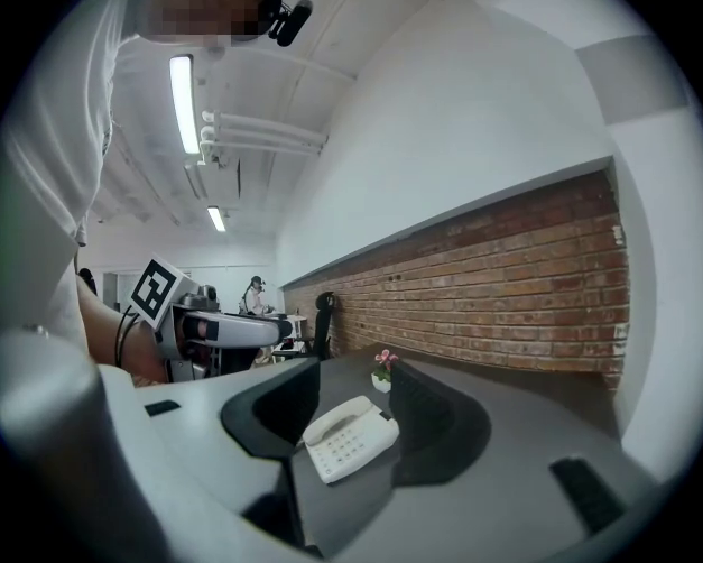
| closest between pixel 334,128 and pixel 495,315 | Pixel 495,315 |
| pixel 449,300 depth from viewpoint | 0.74 metres |
| range to pixel 259,223 | 3.97 metres |
| pixel 371,369/pixel 298,287 farther from lens | Pixel 298,287 |
| pixel 336,242 z-depth | 1.40 metres |
| distance from pixel 336,242 to pixel 371,369 | 1.01 metres |
| dist pixel 449,300 to pixel 495,315 | 0.22 metres |
